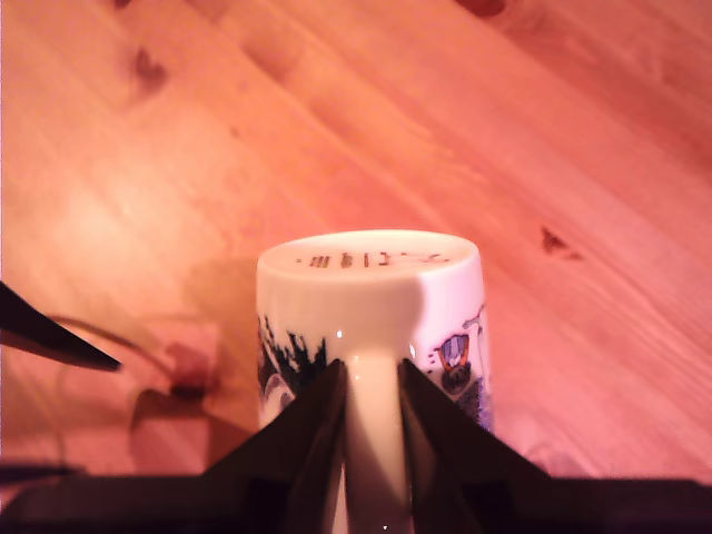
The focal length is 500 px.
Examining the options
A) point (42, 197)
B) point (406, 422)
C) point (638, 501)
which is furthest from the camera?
point (42, 197)

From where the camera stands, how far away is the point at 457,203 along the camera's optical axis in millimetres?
318

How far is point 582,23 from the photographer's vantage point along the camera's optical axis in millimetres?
364

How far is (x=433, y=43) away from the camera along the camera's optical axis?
36.1 centimetres

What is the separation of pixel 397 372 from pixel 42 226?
28.9cm

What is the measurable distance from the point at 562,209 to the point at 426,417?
0.253m

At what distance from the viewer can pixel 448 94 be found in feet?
1.137

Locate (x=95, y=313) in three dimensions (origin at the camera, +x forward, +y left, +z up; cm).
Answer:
(29.9, 15.7, -2.7)

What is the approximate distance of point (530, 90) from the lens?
0.346m

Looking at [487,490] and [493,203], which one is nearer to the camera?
[487,490]

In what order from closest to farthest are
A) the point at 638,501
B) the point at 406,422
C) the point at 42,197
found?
the point at 638,501, the point at 406,422, the point at 42,197

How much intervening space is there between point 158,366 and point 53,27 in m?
0.272

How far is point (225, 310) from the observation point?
0.297m

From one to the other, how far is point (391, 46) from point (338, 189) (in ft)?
0.391

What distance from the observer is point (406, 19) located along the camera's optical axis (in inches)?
14.52

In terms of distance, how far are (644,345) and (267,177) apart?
24.6 centimetres

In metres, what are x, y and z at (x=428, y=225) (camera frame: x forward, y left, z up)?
(0.314, -0.041, 0.026)

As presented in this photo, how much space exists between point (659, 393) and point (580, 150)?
155mm

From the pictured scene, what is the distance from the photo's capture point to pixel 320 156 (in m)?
0.332

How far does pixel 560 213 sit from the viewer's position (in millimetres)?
314

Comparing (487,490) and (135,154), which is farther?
(135,154)

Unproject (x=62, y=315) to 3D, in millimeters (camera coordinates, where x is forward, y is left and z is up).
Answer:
(298, 176, -29)

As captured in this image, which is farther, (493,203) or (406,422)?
(493,203)
